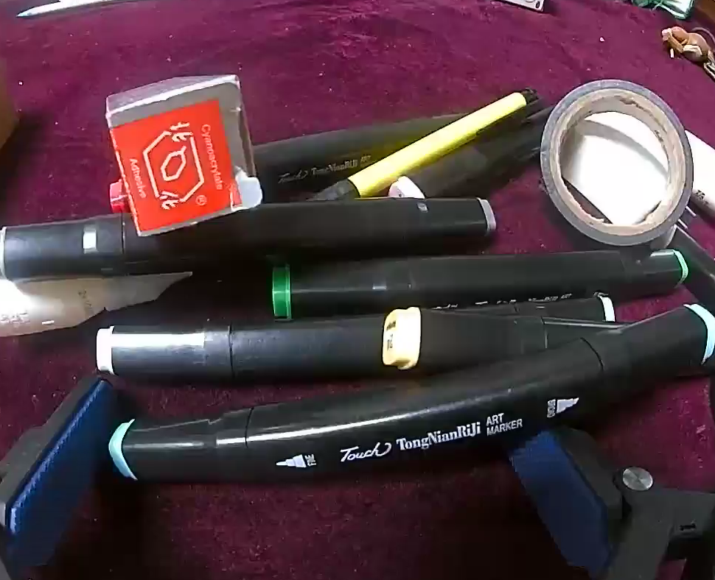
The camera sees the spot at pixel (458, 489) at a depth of 104 mm.
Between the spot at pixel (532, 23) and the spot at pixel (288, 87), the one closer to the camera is the spot at pixel (288, 87).
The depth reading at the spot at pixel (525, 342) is 107 mm.
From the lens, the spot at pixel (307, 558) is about 93 mm away.
